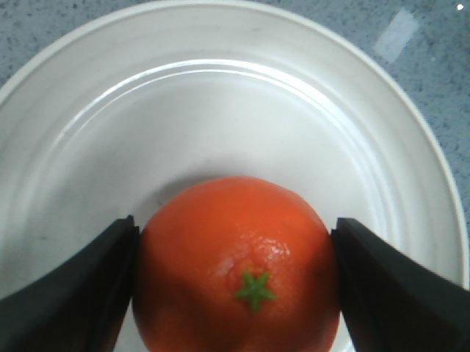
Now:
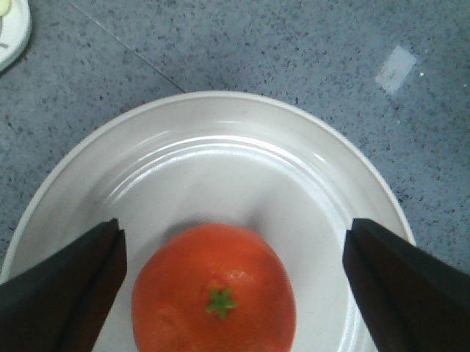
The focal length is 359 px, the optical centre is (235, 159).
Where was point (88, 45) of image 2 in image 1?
out of view
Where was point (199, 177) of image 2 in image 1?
[196, 111]
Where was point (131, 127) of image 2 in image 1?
[110, 38]
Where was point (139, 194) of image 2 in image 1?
[123, 128]
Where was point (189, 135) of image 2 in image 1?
[186, 56]
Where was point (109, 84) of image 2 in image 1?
out of view
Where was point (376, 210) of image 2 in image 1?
[409, 157]
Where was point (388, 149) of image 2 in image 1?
[421, 89]
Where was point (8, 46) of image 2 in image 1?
out of view
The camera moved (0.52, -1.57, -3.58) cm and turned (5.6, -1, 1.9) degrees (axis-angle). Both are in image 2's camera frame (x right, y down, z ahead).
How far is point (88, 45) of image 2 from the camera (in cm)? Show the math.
In image 1: out of view, so can't triangulate
Estimated depth: about 21.6 cm
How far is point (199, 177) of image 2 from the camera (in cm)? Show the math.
In image 1: (196, 111)
Lens distortion: small
Corrected for the turn = (196, 111) rotated by (-5.6, 1, -1.9) degrees = (202, 148)
Parallax in y = 148 - 177 = -29 px
Pixels from centre = 148 - 159 = -11 px
Depth = (focal length * move down - pixels from centre * move ahead) / parallax = (359 * (-1.57) - (-11) * (-3.58)) / (-29) = (-563.63 - 39.38) / (-29) = -603.01 / (-29) = 20.8 cm
